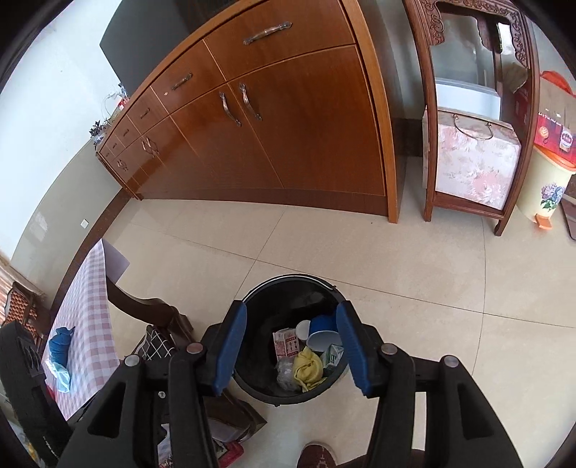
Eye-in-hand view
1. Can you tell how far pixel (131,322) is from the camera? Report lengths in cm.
93.5
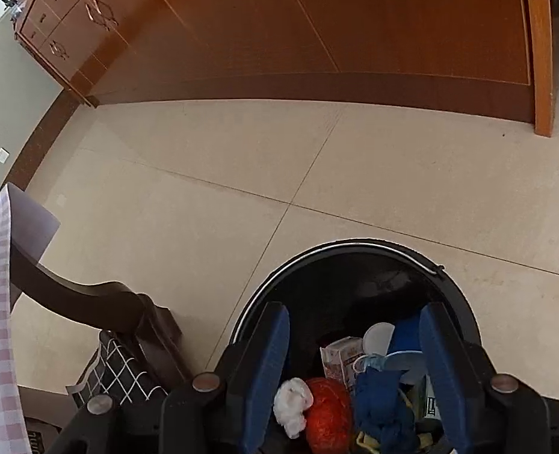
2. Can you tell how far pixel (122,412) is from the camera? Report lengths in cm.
7.8
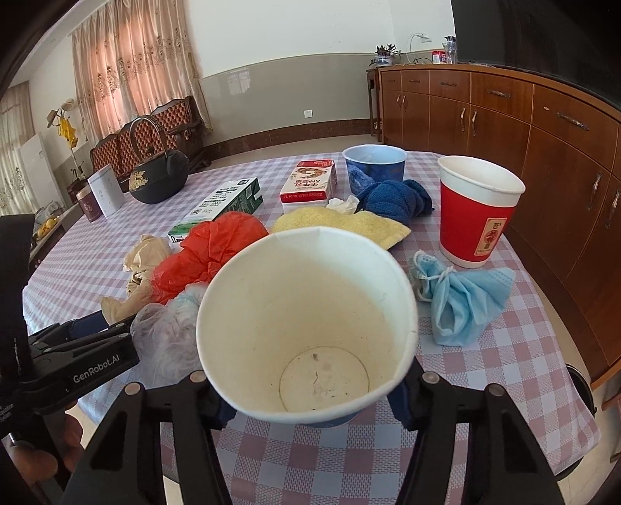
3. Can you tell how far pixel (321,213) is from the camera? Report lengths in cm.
16.5
